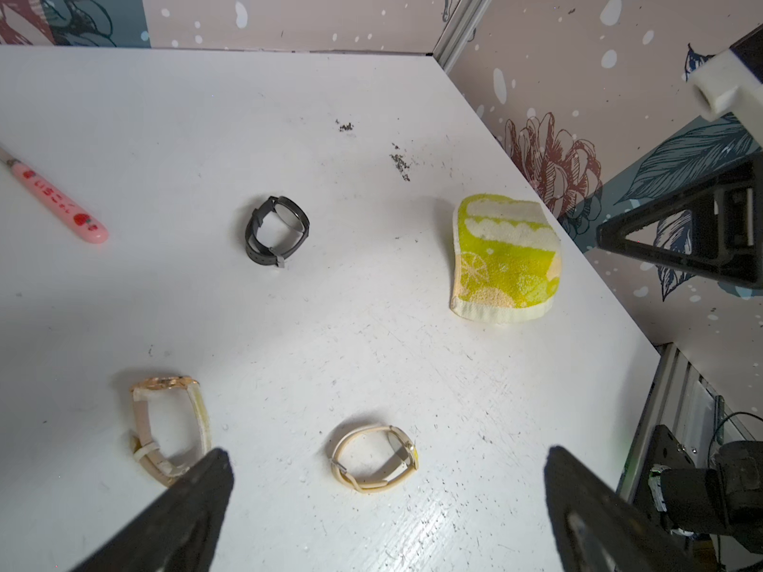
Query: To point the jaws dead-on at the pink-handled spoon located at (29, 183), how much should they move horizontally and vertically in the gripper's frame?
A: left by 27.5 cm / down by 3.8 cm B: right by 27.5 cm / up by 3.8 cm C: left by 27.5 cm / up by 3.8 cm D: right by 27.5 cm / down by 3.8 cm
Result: C
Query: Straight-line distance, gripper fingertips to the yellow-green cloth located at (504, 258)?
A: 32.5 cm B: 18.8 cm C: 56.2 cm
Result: A
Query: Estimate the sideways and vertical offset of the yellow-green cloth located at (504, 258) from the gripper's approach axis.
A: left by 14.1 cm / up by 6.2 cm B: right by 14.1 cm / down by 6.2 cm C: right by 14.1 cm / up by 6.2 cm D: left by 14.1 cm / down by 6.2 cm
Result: B
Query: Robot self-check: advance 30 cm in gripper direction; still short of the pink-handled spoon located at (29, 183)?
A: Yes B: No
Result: B
